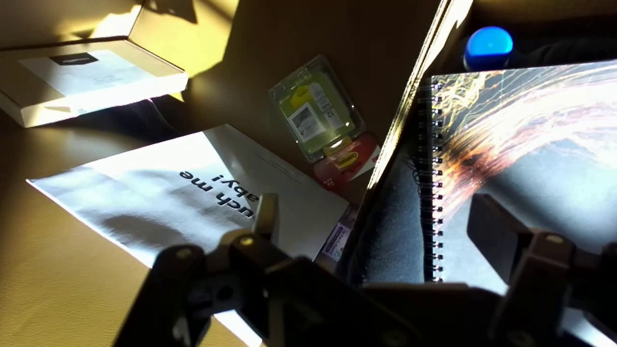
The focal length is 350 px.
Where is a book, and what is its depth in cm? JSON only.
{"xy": [525, 159], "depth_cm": 24.1}
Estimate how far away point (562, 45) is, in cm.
25.3
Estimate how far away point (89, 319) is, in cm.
25.2
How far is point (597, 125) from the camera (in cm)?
22.8
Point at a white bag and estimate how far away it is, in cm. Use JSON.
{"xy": [158, 187], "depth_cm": 36.0}
